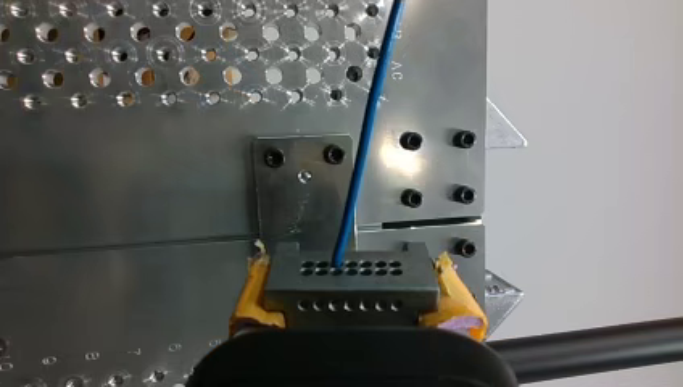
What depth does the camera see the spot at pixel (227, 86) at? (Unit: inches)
9.3 in
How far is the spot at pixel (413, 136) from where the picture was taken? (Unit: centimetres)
25.5 cm
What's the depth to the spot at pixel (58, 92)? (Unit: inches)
8.8 in
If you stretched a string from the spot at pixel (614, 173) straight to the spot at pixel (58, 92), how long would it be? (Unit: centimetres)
32.6 cm
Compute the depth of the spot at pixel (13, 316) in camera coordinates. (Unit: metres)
0.234 m
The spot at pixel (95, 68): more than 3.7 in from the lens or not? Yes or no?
Yes
